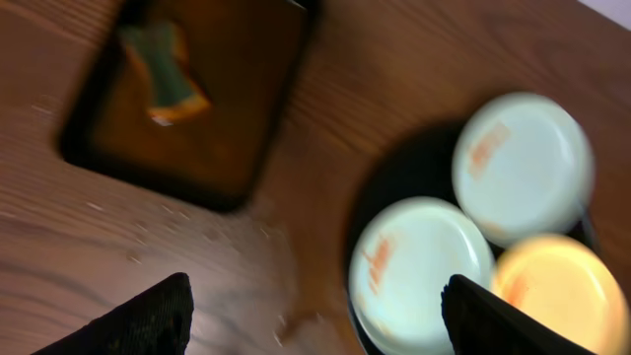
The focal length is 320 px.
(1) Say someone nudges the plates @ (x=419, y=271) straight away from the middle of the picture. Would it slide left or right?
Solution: right
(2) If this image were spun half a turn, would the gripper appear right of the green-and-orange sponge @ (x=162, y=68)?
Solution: no
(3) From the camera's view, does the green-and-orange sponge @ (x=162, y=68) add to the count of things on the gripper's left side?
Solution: yes
